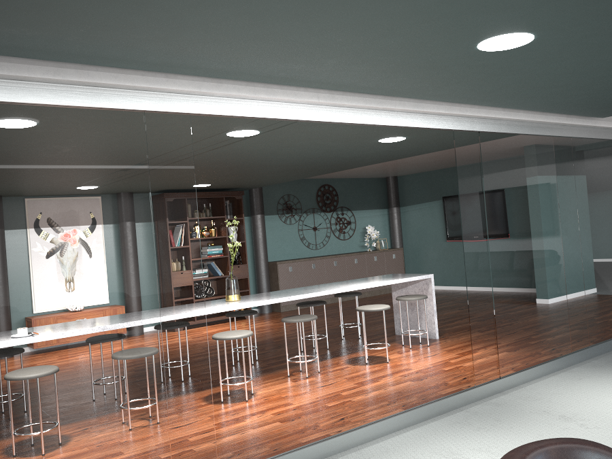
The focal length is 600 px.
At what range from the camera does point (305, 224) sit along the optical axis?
1073cm

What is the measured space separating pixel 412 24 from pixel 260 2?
68 centimetres

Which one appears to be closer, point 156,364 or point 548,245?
point 156,364

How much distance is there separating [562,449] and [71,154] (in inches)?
86.5

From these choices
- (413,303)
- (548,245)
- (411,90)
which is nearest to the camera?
(411,90)

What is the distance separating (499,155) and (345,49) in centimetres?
227

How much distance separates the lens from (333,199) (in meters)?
11.1

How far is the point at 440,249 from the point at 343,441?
8.18 metres

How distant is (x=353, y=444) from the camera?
346cm

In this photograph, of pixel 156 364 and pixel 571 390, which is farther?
pixel 571 390

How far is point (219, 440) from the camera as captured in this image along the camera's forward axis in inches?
148

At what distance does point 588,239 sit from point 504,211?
4.01 ft

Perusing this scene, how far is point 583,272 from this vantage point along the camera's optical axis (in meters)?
5.14

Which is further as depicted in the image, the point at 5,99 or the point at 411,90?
the point at 411,90

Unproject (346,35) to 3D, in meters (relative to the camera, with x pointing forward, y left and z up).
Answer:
(2.45, -0.16, 0.79)

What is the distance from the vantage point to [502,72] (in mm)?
3288

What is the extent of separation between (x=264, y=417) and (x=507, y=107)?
9.18 ft

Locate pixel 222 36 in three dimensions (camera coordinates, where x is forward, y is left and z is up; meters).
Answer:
(2.33, 0.32, 0.75)

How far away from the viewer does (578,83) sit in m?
3.75

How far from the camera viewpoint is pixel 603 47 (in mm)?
2945

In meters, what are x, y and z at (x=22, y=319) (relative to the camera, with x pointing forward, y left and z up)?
(2.45, 1.16, -0.37)

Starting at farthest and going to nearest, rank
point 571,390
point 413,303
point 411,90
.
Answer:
point 413,303
point 571,390
point 411,90

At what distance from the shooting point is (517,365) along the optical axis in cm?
449
